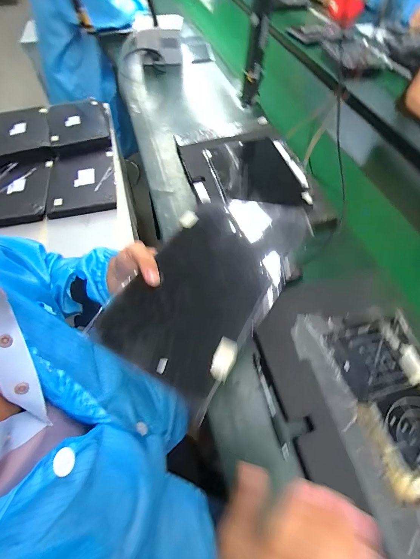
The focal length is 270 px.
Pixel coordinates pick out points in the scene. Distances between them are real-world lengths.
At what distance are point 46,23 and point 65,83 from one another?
7.41 inches

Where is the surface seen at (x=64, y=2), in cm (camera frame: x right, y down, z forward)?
(-51.9, -98.7, 94.5)

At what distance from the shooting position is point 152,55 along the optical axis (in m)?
0.908

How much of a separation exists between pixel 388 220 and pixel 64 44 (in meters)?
1.415

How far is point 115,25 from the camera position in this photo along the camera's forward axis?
1.026 m

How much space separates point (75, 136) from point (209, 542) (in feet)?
3.548

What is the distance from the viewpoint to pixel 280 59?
100.7cm

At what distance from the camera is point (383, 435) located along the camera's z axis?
343mm

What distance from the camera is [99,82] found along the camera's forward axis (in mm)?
1200

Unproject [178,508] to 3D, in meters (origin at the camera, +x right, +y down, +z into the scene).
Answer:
(-0.054, 0.400, 0.464)

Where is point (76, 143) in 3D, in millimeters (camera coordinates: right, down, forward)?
(-410, -418, 819)

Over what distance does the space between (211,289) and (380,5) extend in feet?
6.928

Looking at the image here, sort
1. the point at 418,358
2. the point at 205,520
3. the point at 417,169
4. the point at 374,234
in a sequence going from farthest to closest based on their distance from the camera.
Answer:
the point at 417,169
the point at 374,234
the point at 205,520
the point at 418,358

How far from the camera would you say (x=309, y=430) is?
14.07 inches

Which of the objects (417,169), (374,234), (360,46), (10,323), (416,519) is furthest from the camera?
(360,46)

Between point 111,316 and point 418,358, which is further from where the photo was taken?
point 418,358

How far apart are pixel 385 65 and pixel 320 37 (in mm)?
281

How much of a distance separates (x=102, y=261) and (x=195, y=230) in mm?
151

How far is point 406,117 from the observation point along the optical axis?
2.416 feet

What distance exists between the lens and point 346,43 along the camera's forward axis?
1.034 m

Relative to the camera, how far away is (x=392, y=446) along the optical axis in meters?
0.335

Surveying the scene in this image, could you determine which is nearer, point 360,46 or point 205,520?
point 205,520

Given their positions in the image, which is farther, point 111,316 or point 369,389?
point 369,389
